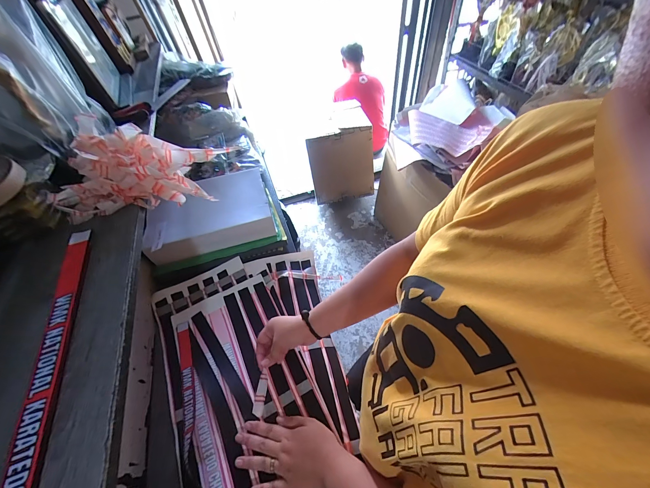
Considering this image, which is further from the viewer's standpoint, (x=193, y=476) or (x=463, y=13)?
(x=463, y=13)

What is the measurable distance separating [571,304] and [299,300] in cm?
50.4

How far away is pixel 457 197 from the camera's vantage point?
1.027 ft

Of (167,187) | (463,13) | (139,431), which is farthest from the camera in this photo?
(463,13)

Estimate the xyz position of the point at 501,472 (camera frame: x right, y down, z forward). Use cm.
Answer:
(10.9, 14.2, 17.0)

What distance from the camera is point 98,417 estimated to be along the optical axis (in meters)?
0.234

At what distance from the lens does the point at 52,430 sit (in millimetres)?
231

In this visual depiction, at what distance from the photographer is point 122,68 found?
77.1cm

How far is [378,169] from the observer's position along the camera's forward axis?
6.913ft

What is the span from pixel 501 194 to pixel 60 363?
0.435 metres

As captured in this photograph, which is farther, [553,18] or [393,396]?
[553,18]

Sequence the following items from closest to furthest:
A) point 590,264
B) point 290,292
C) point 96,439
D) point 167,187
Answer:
point 590,264 → point 96,439 → point 167,187 → point 290,292

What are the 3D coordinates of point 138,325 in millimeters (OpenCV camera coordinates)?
(-372, 161, 545)

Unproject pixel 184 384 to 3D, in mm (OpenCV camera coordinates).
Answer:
(-259, 258, 504)

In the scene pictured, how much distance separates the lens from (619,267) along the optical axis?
0.158m

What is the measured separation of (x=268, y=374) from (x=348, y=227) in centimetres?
132.6

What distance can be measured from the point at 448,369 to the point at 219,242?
0.568 meters

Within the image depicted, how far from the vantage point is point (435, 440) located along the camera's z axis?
0.210 m

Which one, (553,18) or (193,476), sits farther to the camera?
(553,18)

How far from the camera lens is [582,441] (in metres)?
0.150

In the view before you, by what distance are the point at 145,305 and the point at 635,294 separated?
0.722 metres

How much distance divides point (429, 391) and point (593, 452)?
0.113m

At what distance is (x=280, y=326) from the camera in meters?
0.481
